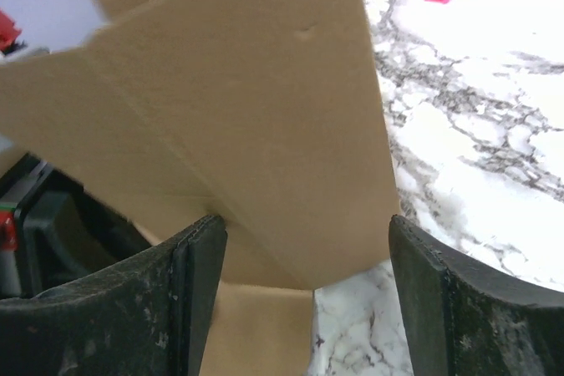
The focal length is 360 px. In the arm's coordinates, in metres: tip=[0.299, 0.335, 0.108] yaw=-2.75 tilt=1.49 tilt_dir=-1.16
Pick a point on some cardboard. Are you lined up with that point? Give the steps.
Cardboard: at (205, 113)
Where the gripper would land if lowered vertically: (351, 292)
Error right in the image ≈ -0.010 m
Error up in the image ≈ 0.005 m
Image right, in the arm's axes = (cos(yaw), sin(yaw)) = (cos(-2.75), sin(-2.75)) = (-0.924, -0.382)
Image up, in the arm's axes = (-sin(yaw), cos(yaw)) = (0.382, -0.924)
Move = error right × image right + error up × image up = -0.010 × (-0.924, -0.382) + 0.005 × (0.382, -0.924) = (0.011, -0.001) m
Goal = tip + move = (0.299, 0.335) + (0.011, -0.001) = (0.310, 0.334) m
Distance to move = √(0.011² + (-0.001)²) = 0.011 m
Lined up (within 0.02 m)? 0.011 < 0.02, so yes
